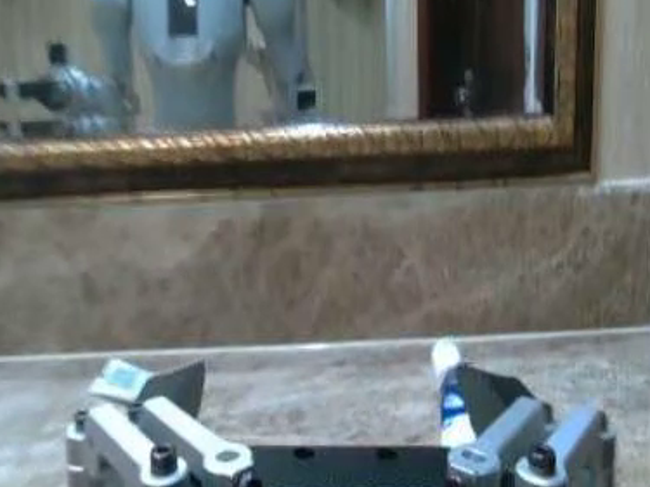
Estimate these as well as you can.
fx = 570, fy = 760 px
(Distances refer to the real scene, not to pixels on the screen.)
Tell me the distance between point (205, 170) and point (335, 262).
Looks like 6.1 inches.
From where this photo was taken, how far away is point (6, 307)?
23.6 inches.
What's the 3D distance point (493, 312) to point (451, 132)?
Somewhere around 6.2 inches.
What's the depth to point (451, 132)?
I'd estimate 23.0 inches.
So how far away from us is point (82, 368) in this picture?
22.8 inches, roughly.
